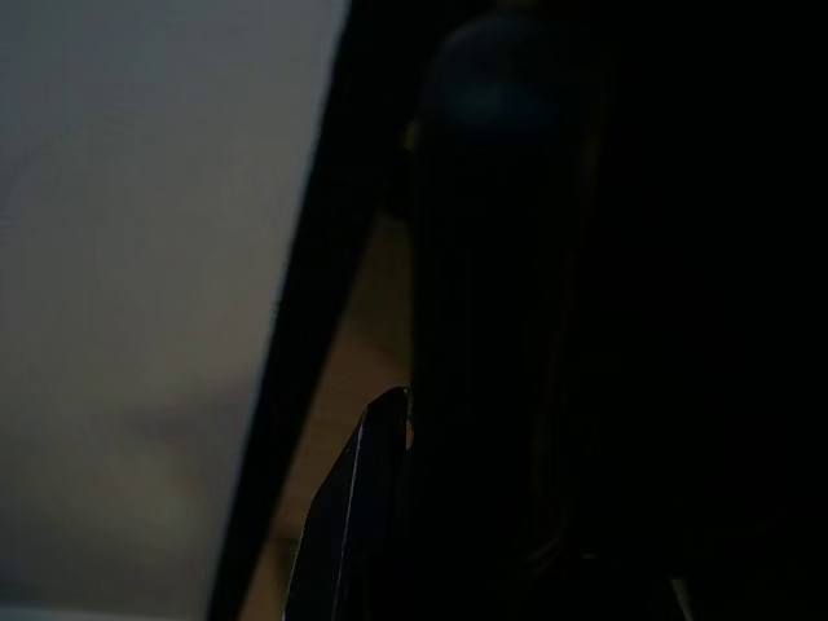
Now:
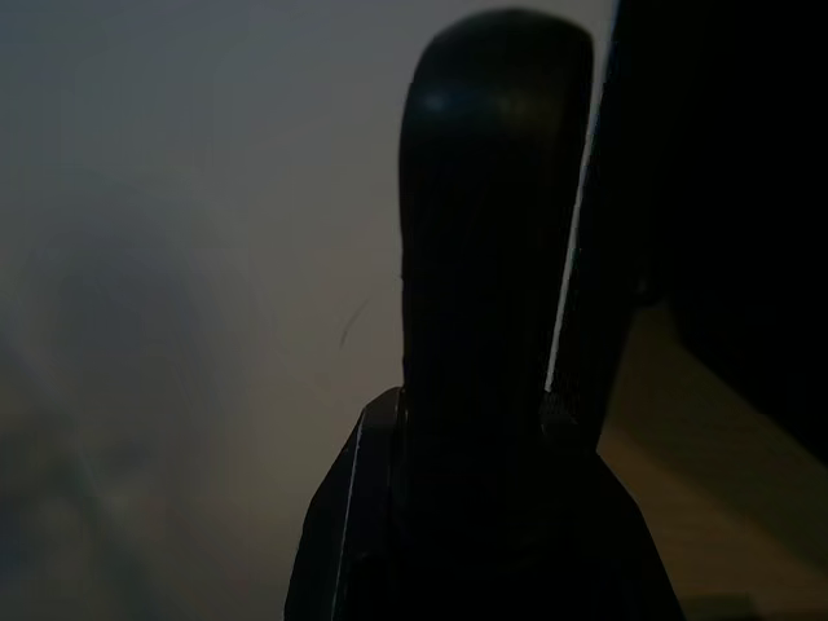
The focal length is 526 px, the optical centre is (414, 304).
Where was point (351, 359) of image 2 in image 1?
[66, 212]
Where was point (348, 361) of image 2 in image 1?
[62, 215]
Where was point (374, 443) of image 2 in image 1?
on the gripper
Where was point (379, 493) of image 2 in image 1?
on the gripper
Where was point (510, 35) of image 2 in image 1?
on the gripper
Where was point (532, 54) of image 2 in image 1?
on the gripper
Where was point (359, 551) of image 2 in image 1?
on the gripper
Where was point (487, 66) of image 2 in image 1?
on the gripper
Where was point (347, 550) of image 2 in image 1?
on the gripper
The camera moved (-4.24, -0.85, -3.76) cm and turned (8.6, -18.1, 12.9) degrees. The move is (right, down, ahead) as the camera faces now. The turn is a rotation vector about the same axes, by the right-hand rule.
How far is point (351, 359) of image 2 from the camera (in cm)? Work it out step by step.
Same point in image 1: (66, 212)
Lens distortion: small
Without the rotation = (66, 212) rotated by (-8.6, 18.1, -12.9) degrees = (268, 350)
Parallax in x = 268 − 351 = -83 px
Pixels from centre = 268 − 414 = -146 px
Depth = (focal length × move right − pixels from centre × move ahead) / parallax = (526 × (-4.24) − (-146) × (-3.76)) / (-83) = (-2230.24 − 548.96) / (-83) = -2779.2 / (-83) = 33.5 cm
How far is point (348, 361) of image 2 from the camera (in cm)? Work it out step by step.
Same point in image 1: (62, 215)
Lens distortion: small
Without the rotation = (62, 215) rotated by (-8.6, 18.1, -12.9) degrees = (265, 354)
Parallax in x = 265 − 348 = -83 px
Pixels from centre = 265 − 414 = -149 px
Depth = (focal length × move right − pixels from centre × move ahead) / parallax = (526 × (-4.24) − (-149) × (-3.76)) / (-83) = (-2230.24 − 560.24) / (-83) = -2790.48 / (-83) = 33.6 cm
